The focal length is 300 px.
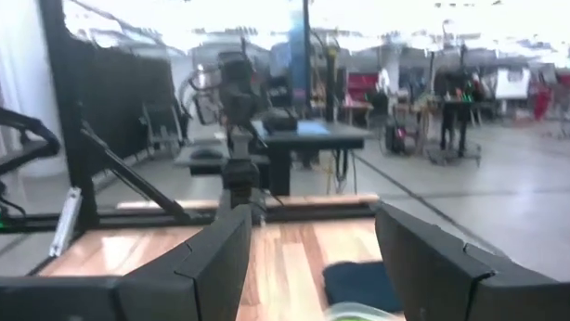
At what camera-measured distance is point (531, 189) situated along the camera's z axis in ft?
11.620

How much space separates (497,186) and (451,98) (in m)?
1.664

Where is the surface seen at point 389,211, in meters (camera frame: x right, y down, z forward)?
(0.034, 0.016, 0.097)

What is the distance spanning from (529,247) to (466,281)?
2990 millimetres

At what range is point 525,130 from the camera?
5480 mm

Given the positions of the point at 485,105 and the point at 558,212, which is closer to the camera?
the point at 558,212

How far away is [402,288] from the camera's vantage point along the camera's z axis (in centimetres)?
8.7

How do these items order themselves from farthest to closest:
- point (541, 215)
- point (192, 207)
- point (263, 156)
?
point (541, 215) → point (263, 156) → point (192, 207)

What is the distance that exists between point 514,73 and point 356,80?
9.149 ft

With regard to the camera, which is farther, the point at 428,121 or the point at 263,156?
the point at 428,121

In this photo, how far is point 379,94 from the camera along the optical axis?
519.3cm

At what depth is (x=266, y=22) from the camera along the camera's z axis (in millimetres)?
4510

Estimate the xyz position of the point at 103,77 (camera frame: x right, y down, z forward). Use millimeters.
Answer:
(-2044, -935, 3395)

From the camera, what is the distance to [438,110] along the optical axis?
4915 mm

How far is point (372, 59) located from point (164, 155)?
3695 millimetres

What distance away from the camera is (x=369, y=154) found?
530.7cm

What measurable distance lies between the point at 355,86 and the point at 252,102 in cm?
491.7

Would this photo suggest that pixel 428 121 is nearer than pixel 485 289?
No

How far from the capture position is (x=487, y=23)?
16.339 feet

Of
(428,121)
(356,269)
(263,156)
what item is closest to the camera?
(356,269)

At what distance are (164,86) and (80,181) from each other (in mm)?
4333

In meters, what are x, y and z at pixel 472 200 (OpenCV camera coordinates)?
(2.021, 0.437, 3.227)

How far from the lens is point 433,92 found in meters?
4.847
